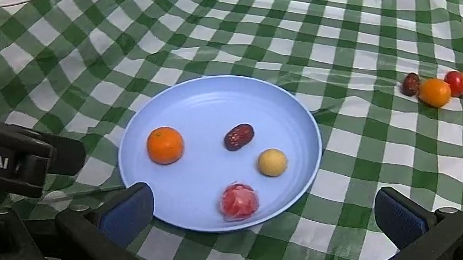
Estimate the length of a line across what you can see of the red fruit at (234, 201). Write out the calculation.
True size ≈ 3.2 cm
Edge pixels: (220, 201), (257, 201)
Apparent size = 257 − 220 = 37 px
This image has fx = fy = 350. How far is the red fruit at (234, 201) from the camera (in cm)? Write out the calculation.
Distance from the camera = focal length × true size / apparent size = 350 × 3.2 / 37 = 30.3 cm
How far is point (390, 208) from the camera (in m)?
0.12
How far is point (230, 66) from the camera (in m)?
0.46
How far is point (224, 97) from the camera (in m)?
0.41
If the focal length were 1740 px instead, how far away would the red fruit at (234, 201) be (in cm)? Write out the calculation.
Distance from the camera = focal length × true size / apparent size = 1740 × 3.2 / 37 = 150.5 cm
